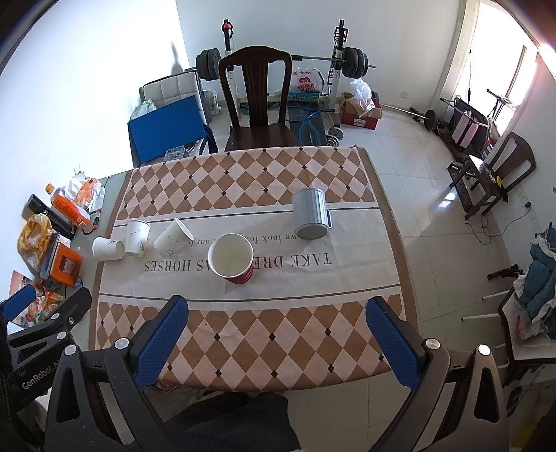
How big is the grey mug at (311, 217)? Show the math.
Physical size ≈ 12.7 cm
Endpoints: (308, 186), (314, 239)
Size in pixels = sqrt((314 - 308)^2 + (239 - 186)^2) = 53 px
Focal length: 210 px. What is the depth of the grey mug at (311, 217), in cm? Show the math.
Distance from the camera = focal length * physical size / size in pixels = 210 * 12.7 / 53 = 50.3 cm
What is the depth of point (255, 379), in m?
0.386
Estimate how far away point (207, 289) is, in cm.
48.3
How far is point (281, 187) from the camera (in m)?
0.613
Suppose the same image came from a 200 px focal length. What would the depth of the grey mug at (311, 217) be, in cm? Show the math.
Distance from the camera = focal length * physical size / size in pixels = 200 * 12.7 / 53 = 47.9 cm
